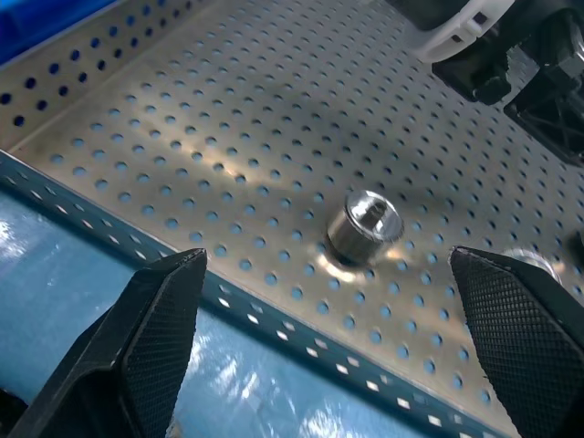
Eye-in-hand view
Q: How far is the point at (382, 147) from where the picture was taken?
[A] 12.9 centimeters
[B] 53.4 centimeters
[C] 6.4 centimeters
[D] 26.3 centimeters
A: [D] 26.3 centimeters
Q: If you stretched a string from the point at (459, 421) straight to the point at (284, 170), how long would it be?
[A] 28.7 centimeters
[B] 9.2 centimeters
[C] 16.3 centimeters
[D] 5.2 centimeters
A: [C] 16.3 centimeters
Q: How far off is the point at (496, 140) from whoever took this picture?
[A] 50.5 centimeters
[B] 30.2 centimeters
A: [B] 30.2 centimeters
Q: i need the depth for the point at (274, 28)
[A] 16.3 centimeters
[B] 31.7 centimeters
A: [B] 31.7 centimeters
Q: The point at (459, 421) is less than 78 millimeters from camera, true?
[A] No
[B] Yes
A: [A] No
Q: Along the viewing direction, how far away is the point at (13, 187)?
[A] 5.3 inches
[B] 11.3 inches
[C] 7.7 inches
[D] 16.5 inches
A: [C] 7.7 inches
